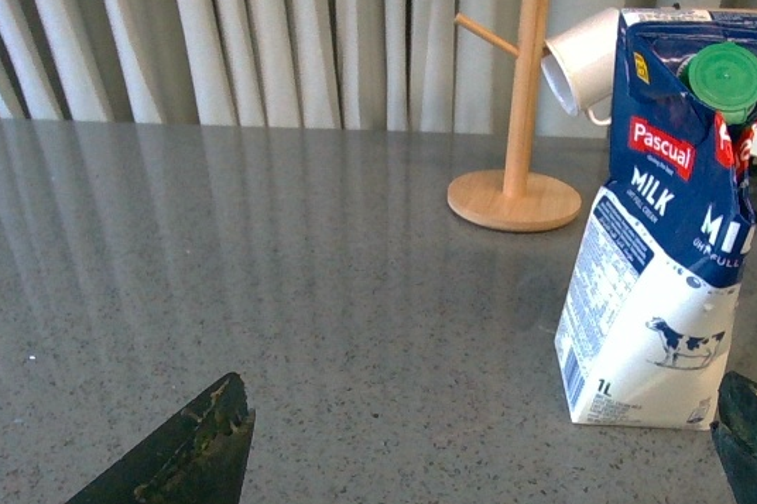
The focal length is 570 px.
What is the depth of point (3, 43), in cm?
70.4
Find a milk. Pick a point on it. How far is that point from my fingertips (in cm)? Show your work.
Where the fingertips would meet: at (472, 381), depth ≈ 10.2 cm
Milk: at (674, 219), depth ≈ 24.0 cm
Forward = object depth - fingertip depth = 24.0 - 10.2 = 13.8 cm
Right of the fingertips ≈ 9.9 cm
Down from the fingertips ≈ -4.0 cm
Distance = √(forward² + right² + down²) = √(13.8² + 9.9² + (-4.0)²) = 17.4 cm
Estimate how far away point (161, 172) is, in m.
0.59
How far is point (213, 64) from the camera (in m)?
0.71
